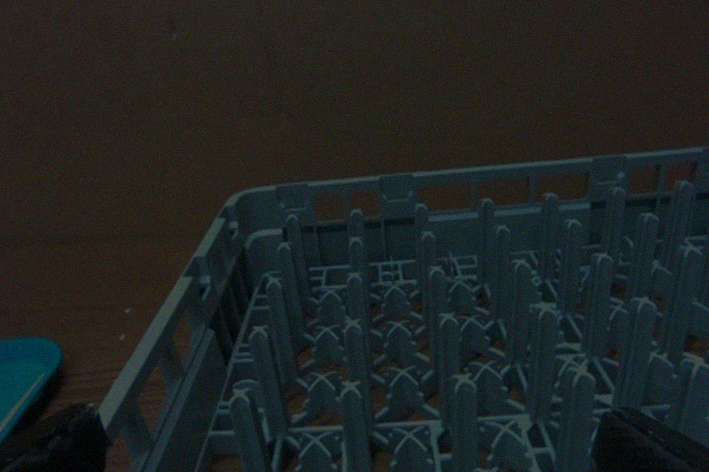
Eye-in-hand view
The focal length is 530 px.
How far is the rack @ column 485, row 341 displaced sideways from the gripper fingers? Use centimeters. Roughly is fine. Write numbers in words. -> Nine centimetres right.
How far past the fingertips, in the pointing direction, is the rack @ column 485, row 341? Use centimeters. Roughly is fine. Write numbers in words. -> Twenty-three centimetres.
